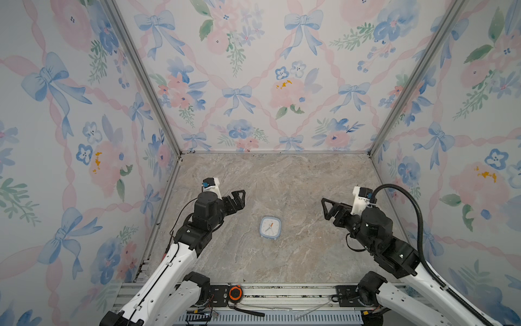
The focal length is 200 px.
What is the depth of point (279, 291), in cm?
77.8
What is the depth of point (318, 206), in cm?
101.1
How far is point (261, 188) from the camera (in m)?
1.073
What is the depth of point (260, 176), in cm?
112.5
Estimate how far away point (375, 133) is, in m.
1.165
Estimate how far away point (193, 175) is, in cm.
112.4
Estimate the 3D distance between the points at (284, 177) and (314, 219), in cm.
28.5
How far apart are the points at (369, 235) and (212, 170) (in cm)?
85.8
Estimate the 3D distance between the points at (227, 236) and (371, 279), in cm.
57.6
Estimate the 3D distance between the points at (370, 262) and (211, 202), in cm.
71.1
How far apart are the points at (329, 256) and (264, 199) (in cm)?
39.0
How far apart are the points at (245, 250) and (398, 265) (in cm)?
56.6
